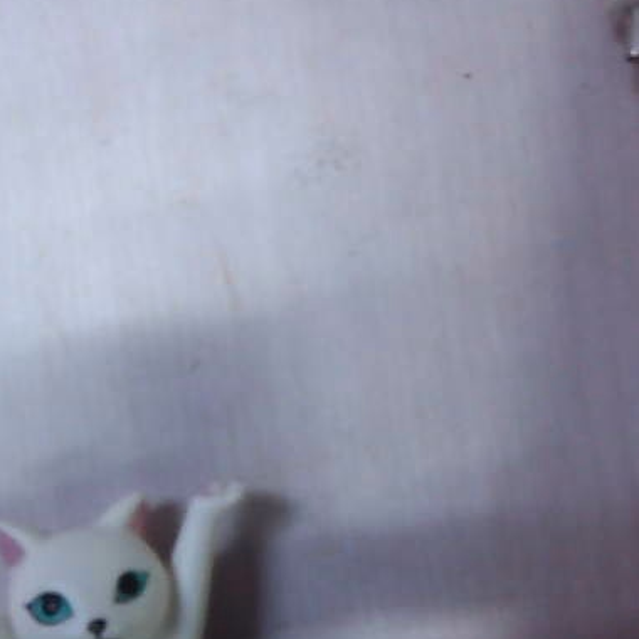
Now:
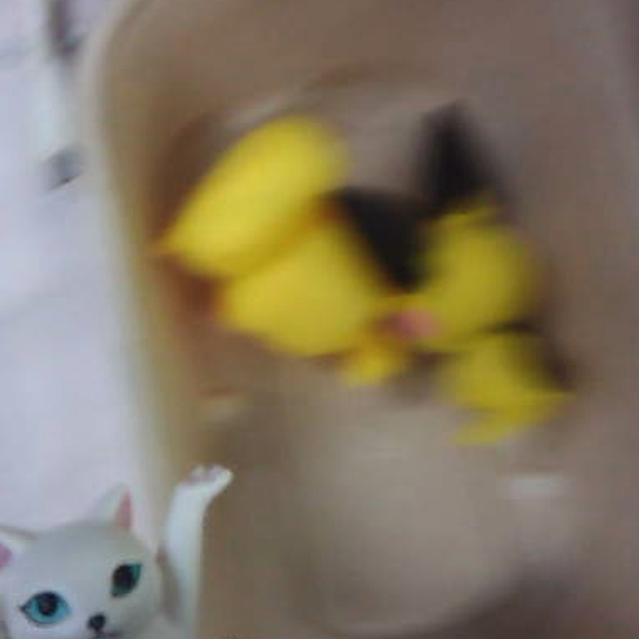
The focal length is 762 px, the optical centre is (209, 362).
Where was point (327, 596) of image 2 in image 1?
out of view
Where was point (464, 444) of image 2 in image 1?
out of view
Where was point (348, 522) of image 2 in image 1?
out of view
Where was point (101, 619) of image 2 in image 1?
moved
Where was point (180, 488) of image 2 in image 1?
moved
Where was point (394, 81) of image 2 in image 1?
out of view
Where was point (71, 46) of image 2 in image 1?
out of view
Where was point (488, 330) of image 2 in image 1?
out of view
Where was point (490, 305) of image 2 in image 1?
out of view
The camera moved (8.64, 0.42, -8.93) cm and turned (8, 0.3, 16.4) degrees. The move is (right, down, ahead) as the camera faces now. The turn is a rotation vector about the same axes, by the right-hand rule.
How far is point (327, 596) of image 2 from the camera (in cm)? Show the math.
Same point in image 1: out of view, so can't triangulate
Depth ≈ 18.9 cm
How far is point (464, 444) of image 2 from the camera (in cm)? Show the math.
Same point in image 1: out of view, so can't triangulate
Depth ≈ 19.3 cm
